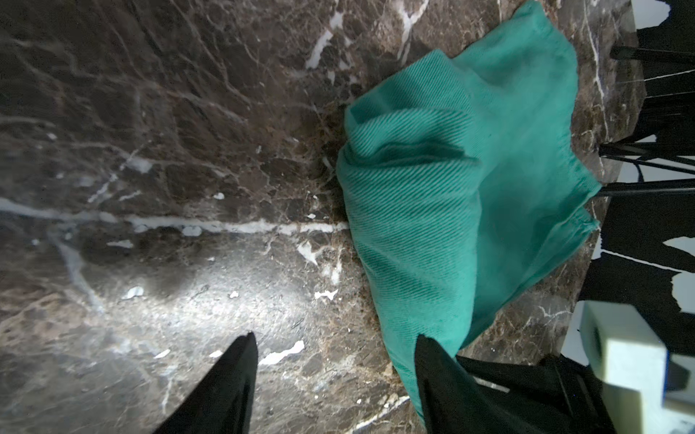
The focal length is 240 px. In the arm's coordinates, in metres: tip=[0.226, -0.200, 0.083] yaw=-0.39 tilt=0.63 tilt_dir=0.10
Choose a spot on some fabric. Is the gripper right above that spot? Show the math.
Fabric: pixel (467, 183)
Where the gripper would land: (282, 279)
Gap right in the picture ≈ 0.072 m
Gap up in the picture ≈ 0.058 m
Picture right, in the arm's axes = (cos(yaw), sin(yaw)) = (cos(-0.39), sin(-0.39)) = (0.925, -0.380)
Picture up, in the arm's axes = (-sin(yaw), cos(yaw)) = (0.380, 0.925)
Move = gap right × picture right + gap up × picture up = 0.072 × (0.925, -0.380) + 0.058 × (0.380, 0.925) = (0.089, 0.026) m
Goal = tip + move = (0.226, -0.200) + (0.089, 0.026) = (0.315, -0.174) m
Distance to move = √(0.089² + 0.026²) = 0.093 m
Lined up (within 0.02 m)? 0.093 ≥ 0.02, so no
